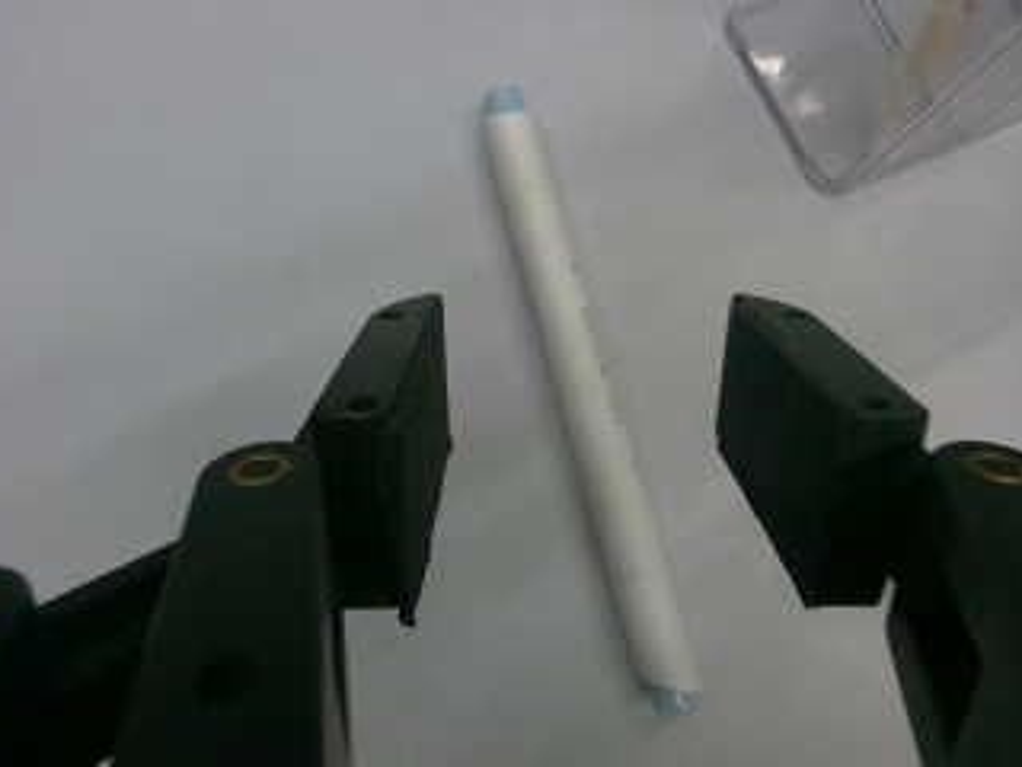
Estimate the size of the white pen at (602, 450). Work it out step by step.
True size ≈ 14.7 cm
Endpoints: (497, 89), (677, 706)
Size in the image = √((677 - 497)² + (706 - 89)²) = 643 px
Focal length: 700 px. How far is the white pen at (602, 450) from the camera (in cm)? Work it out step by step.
Distance from the camera = focal length × true size / size in the image = 700 × 14.7 / 643 = 16.0 cm
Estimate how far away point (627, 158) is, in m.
0.18
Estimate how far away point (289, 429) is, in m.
0.16
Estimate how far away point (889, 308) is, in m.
0.18
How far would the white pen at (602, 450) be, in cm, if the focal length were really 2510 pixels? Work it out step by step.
Distance from the camera = focal length × true size / size in the image = 2510 × 14.7 / 643 = 57.4 cm
